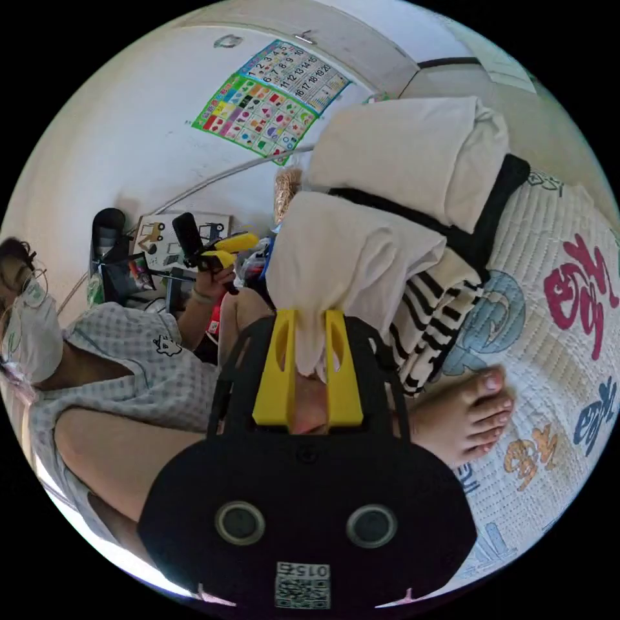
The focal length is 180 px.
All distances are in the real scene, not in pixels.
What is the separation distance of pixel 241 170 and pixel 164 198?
1.825ft

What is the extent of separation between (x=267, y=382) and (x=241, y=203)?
4.347ft

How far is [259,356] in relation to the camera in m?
0.082

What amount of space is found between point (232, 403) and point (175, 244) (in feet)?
4.301

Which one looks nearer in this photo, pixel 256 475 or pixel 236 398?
pixel 256 475

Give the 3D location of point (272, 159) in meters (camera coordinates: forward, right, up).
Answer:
(0.917, -0.232, 0.995)

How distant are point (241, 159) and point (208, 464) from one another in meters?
1.390

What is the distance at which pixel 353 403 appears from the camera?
2.48 inches

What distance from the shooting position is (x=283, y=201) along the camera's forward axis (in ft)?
2.678

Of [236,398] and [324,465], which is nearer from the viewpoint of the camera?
[324,465]

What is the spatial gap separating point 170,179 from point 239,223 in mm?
601

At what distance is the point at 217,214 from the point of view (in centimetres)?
103.6

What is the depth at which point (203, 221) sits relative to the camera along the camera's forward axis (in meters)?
1.009

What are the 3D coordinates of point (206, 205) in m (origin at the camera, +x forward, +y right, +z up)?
(0.977, -0.677, 0.725)

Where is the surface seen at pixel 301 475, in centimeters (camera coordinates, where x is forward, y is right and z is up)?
(3.9, -0.2, -4.5)

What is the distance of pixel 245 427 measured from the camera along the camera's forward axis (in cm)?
5.5

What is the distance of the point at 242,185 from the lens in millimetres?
980

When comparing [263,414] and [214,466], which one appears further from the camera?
[263,414]

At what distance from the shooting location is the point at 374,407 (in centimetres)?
6.1

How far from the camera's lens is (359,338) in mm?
91

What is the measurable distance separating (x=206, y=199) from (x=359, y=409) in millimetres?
1379
